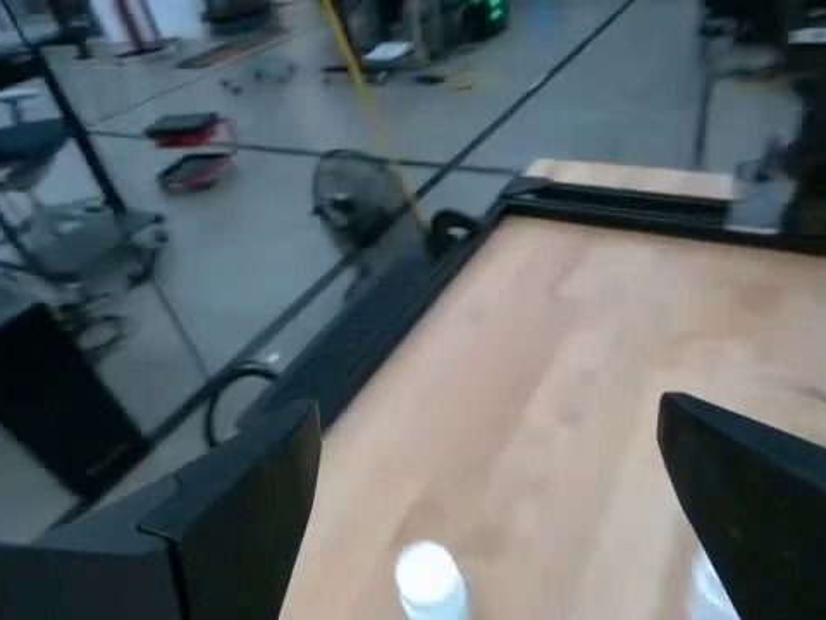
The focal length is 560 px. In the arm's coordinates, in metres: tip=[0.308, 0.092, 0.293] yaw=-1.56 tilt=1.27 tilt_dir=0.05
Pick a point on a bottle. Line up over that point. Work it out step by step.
Bottle: at (427, 574)
Where the gripper would land: below the image
Gap right in the image: about -0.045 m
Gap up in the image: about 0.093 m
Image right, in the arm's axes = (cos(yaw), sin(yaw)) = (cos(-1.56), sin(-1.56)) = (0.011, -1.000)
Image up, in the arm's axes = (-sin(yaw), cos(yaw)) = (1.000, 0.011)
Move = gap right * image right + gap up * image up = -0.045 * (0.011, -1.000) + 0.093 * (1.000, 0.011) = (0.093, 0.046) m
New position = tip + move = (0.308, 0.092) + (0.093, 0.046) = (0.401, 0.138) m
Distance to move = sqrt(0.093^2 + 0.046^2) = 0.104 m
Already lined up (within 0.02 m)? 0.104 >= 0.02, so no
